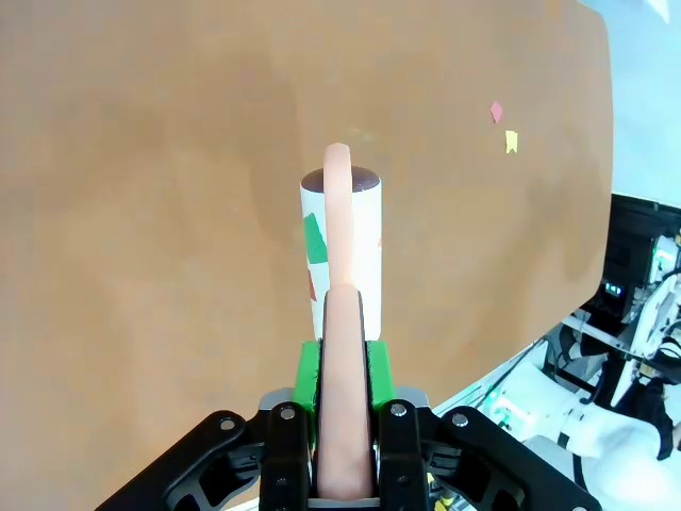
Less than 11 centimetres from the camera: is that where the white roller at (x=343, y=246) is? No.
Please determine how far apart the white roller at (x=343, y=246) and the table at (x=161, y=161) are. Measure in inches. Around 6.9 inches.
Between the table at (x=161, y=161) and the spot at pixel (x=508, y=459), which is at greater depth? The table at (x=161, y=161).
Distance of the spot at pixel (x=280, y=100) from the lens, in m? Around 0.289 metres.
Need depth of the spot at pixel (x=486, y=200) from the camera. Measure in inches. Around 17.4 inches.
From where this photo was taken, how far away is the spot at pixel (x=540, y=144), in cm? Around 47.2 centimetres.
